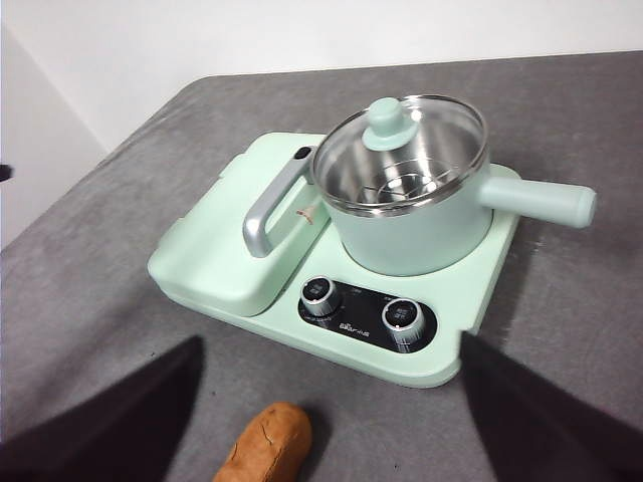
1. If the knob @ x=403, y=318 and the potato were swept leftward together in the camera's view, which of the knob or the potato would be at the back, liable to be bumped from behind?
The knob
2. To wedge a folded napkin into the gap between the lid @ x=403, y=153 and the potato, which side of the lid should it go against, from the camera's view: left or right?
Left
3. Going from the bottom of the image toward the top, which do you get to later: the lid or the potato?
The lid
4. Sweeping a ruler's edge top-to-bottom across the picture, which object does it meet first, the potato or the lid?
The lid
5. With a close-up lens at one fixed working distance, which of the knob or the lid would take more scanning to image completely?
The lid
